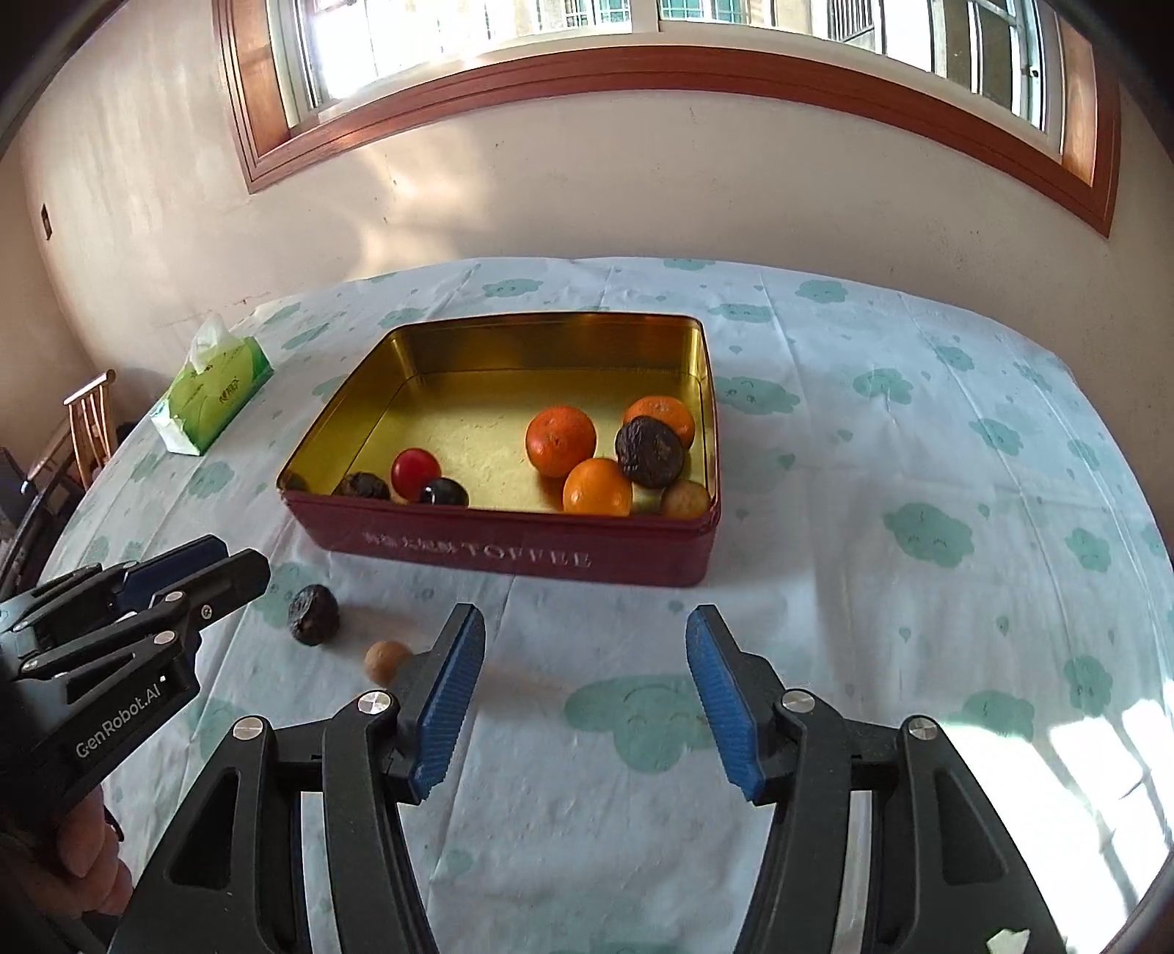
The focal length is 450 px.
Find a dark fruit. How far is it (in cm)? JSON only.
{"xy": [650, 455], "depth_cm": 21.5}
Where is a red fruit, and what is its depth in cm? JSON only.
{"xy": [413, 468], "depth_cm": 24.5}
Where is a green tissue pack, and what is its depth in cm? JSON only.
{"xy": [221, 372], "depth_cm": 33.7}
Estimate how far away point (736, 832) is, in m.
0.134
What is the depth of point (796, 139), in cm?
39.0
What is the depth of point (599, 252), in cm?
59.4
